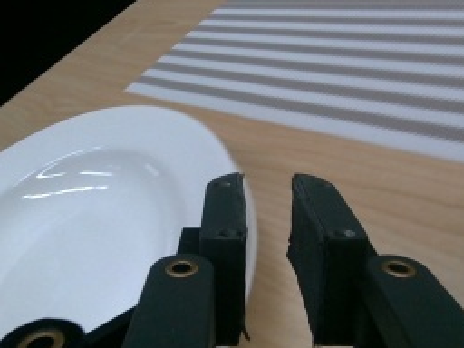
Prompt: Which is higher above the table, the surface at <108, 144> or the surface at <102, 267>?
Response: the surface at <108, 144>

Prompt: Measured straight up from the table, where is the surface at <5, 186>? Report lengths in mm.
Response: 45 millimetres

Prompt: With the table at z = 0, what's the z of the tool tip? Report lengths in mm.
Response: 89 millimetres

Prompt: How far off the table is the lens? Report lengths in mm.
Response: 175 millimetres

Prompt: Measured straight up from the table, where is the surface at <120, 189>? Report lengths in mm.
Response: 28 millimetres

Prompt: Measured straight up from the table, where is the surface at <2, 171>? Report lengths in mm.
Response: 49 millimetres

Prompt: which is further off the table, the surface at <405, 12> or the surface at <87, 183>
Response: the surface at <87, 183>

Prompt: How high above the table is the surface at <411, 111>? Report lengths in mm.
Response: 0 millimetres

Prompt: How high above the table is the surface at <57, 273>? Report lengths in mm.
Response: 17 millimetres

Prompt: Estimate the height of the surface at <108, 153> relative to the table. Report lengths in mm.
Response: 44 millimetres

